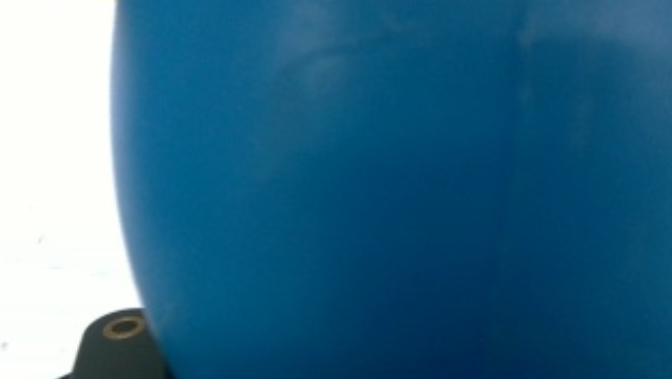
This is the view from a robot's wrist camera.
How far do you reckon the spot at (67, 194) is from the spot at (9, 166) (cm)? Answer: 3.9cm
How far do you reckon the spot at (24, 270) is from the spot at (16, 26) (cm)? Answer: 19.6cm
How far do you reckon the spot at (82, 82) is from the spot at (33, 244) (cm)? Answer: 11.3cm
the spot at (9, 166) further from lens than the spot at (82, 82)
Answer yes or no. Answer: no
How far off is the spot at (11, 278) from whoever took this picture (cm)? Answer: 18.9cm
